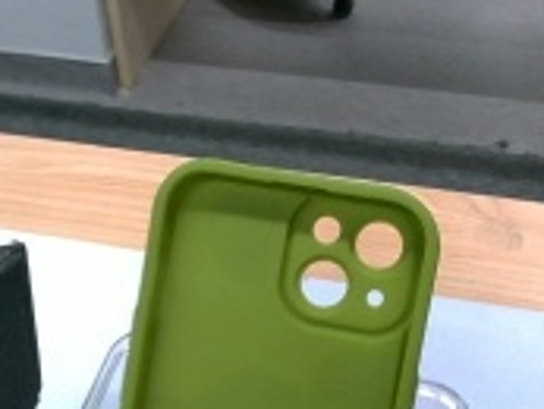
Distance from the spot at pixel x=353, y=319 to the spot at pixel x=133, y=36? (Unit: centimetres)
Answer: 147 centimetres.
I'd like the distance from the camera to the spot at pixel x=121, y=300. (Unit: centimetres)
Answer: 30 centimetres.
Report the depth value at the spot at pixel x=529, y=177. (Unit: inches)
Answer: 54 inches.
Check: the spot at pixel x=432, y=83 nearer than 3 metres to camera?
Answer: Yes.
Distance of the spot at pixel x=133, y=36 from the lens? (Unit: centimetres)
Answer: 156 centimetres.
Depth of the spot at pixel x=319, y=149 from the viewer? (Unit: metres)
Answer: 1.44 metres.
